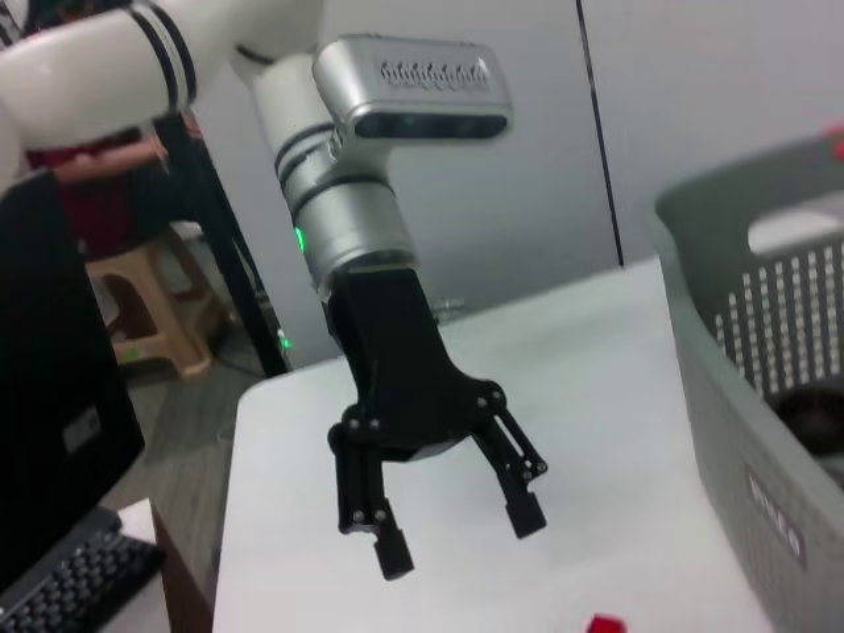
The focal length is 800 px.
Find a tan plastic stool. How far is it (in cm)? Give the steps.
Location: (165, 323)
Edge pixels: (134, 249), (189, 375)
Apparent span = √((189 - 134)² + (375 - 249)²) = 137 px
Actual span ≈ 40.7 cm
Distance from the camera = focal length × actual span / apparent span = 800 × 40.7 / 137 = 237.7 cm
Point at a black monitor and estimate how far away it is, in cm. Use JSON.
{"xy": [71, 438], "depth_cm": 82.4}
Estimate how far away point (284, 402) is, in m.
0.734
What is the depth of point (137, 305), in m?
2.492
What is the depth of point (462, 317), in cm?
89.1
